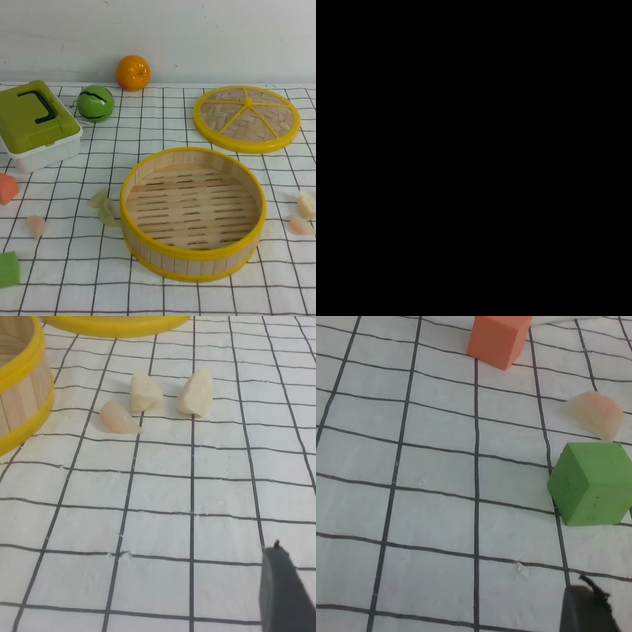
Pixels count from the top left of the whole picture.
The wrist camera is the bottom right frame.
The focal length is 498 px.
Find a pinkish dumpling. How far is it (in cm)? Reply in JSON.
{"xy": [594, 414], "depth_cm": 36.6}
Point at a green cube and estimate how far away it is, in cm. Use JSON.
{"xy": [596, 484], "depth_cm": 26.6}
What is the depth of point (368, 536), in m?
0.257
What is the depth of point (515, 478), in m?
0.311
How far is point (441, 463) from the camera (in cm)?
30.6
